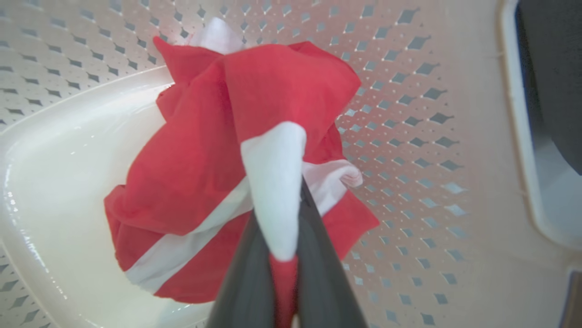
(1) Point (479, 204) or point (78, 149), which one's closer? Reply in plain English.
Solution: Point (479, 204) is closer to the camera.
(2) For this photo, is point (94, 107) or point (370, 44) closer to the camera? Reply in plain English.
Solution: Point (370, 44).
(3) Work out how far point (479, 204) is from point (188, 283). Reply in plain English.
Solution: Close to 15.7cm.
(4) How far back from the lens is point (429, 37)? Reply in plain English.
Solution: 8.8cm or so.
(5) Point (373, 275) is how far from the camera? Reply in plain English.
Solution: Approximately 14.9cm.
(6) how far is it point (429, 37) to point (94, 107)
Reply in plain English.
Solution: Best guess: 20.0cm.
